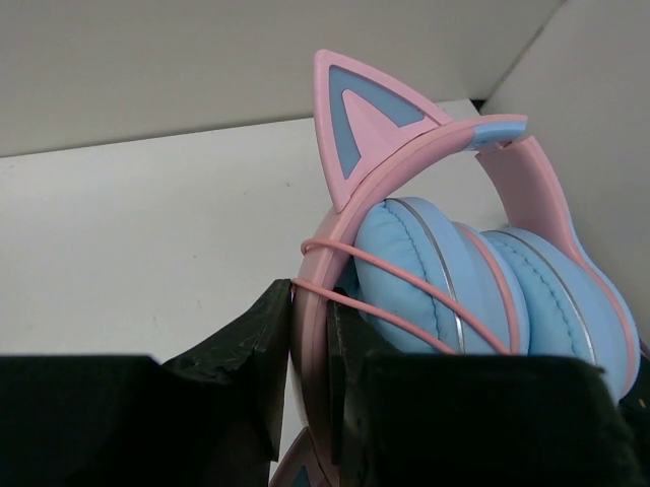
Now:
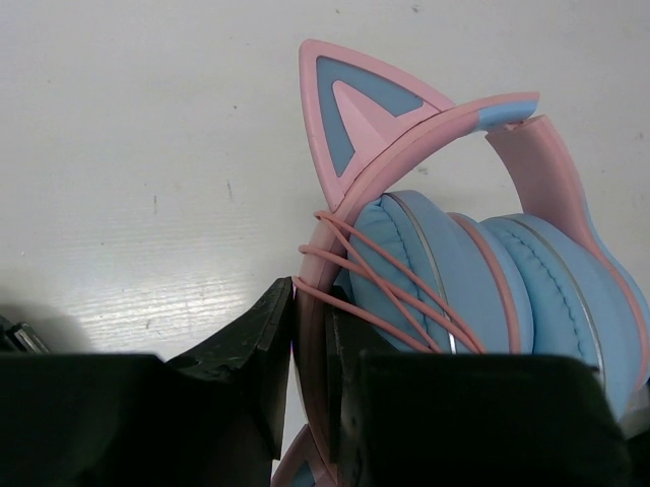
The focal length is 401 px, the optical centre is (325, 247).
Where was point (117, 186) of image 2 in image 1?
[129, 315]
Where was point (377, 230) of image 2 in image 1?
moved
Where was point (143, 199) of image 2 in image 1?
[147, 319]
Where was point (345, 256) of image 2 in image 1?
moved
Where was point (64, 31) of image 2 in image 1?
[86, 233]
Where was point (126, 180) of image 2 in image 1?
[134, 310]
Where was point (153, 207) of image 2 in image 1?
[154, 323]
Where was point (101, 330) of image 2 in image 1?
hidden
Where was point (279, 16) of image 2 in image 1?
[211, 203]
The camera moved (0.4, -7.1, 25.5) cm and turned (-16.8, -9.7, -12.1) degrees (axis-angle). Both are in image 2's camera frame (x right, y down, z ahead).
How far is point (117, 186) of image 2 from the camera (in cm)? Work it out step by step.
Same point in image 1: (129, 315)
Lens distortion: small
With the camera's turn undone = (129, 315) rotated by (16.8, 9.7, 12.1) degrees = (209, 163)
Disparity in x = 209 - 117 = 92 px
Pixels from centre = 209 - 325 = -116 px
Depth = (focal length · move right - pixels from centre · move ahead) / disparity = (401 · 0.4 - (-116) · 25.5) / 92 = (160.4 - (-2958)) / 92 = 3118.4 / 92 = 33.9 cm
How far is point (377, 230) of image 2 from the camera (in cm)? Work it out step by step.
Same point in image 1: it moved, so can't triangulate
Estimated depth ≈ 11.9 cm
